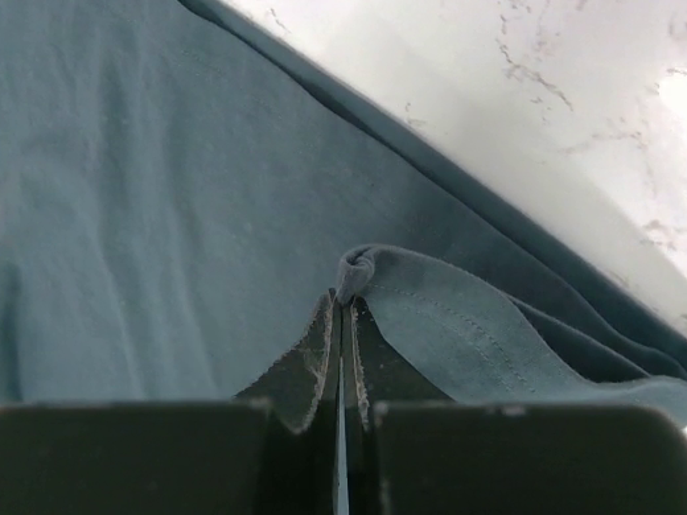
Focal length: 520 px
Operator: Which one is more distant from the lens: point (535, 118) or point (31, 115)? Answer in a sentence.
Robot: Of point (535, 118) and point (31, 115), the one sitting further away is point (31, 115).
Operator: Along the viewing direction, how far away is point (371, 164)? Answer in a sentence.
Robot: Point (371, 164) appears at a camera distance of 0.192m.
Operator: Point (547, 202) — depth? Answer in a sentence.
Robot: Point (547, 202) sits 0.170m from the camera.
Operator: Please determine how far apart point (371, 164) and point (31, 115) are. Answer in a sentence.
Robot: The straight-line distance between point (371, 164) and point (31, 115) is 0.191m.
